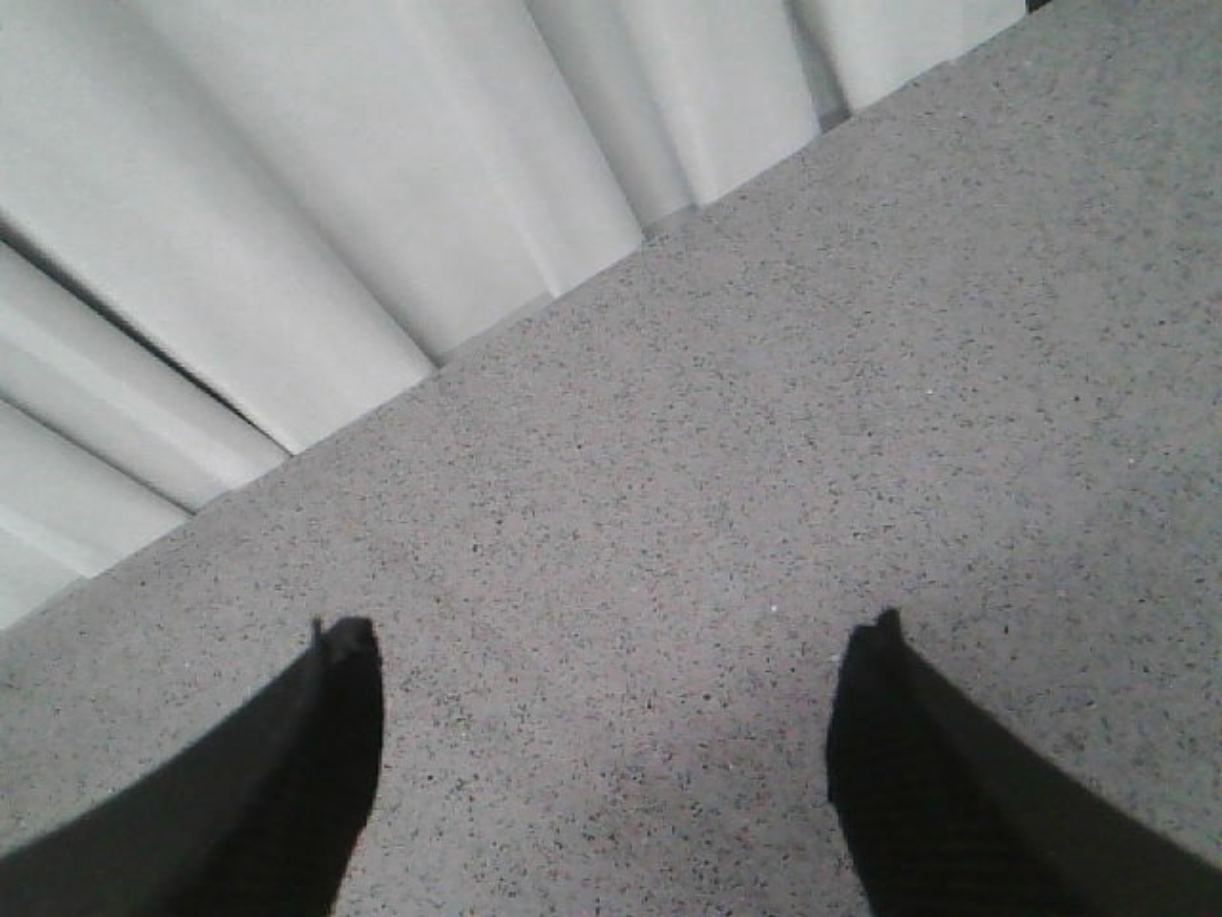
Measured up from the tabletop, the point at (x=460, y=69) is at 176 millimetres.
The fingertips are 313 millimetres off the tabletop.
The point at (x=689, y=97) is 83 millimetres above the tabletop.
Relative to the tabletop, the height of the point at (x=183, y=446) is 54 millimetres.
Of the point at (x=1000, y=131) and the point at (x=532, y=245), the point at (x=532, y=245) is higher.
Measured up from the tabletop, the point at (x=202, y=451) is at 44 millimetres.
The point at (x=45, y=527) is 57 millimetres above the tabletop.
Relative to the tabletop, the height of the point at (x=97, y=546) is 23 millimetres.
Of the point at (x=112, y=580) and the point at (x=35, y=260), the point at (x=112, y=580) is lower.
